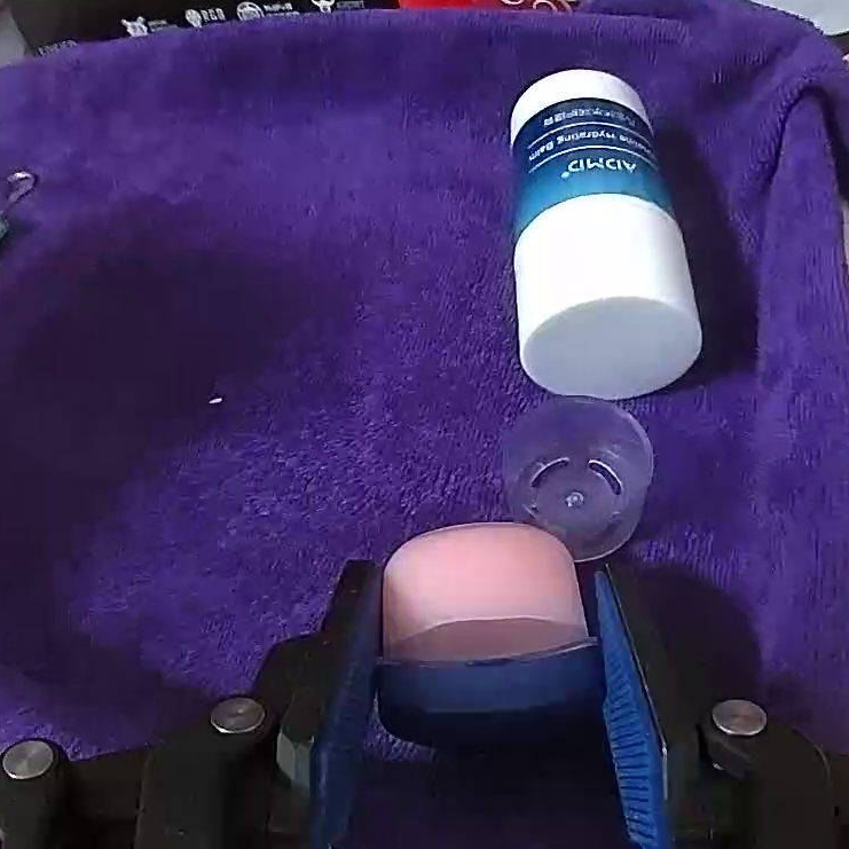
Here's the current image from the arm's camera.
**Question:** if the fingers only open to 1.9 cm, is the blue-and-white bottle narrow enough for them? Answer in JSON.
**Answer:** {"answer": false}

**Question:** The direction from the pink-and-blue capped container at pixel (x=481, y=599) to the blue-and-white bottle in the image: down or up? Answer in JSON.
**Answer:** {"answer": "up"}

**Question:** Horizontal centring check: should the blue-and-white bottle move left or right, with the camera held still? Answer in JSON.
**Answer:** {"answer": "left"}

